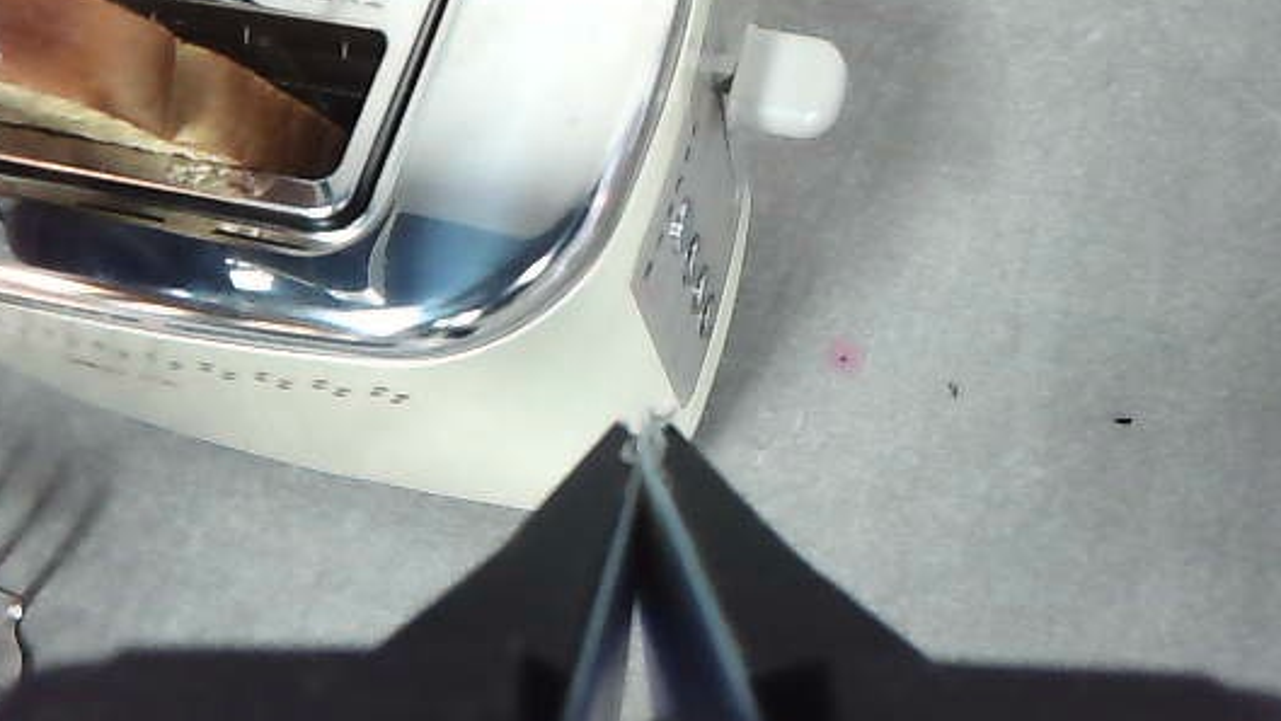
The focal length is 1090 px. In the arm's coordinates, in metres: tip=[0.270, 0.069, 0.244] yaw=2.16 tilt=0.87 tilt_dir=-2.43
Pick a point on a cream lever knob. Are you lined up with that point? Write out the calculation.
Cream lever knob: pixel (788, 81)
Going straight down, the gripper lands at: (753, 671)
Error right in the picture ≈ 0.019 m
Error up in the picture ≈ 0.122 m
Picture right, in the arm's axes = (cos(yaw), sin(yaw)) = (cos(2.16), sin(2.16)) = (-0.556, 0.831)
Picture up, in the arm's axes = (-sin(yaw), cos(yaw)) = (-0.831, -0.556)
Move = error right * picture right + error up * picture up = 0.019 * (-0.556, 0.831) + 0.122 * (-0.831, -0.556) = (-0.112, -0.052) m
Goal = tip + move = (0.270, 0.069) + (-0.112, -0.052) = (0.158, 0.017) m
Distance to move = sqrt((-0.112)^2 + (-0.052)^2) = 0.123 m
Lined up (within 0.02 m)? 0.123 >= 0.02, so no
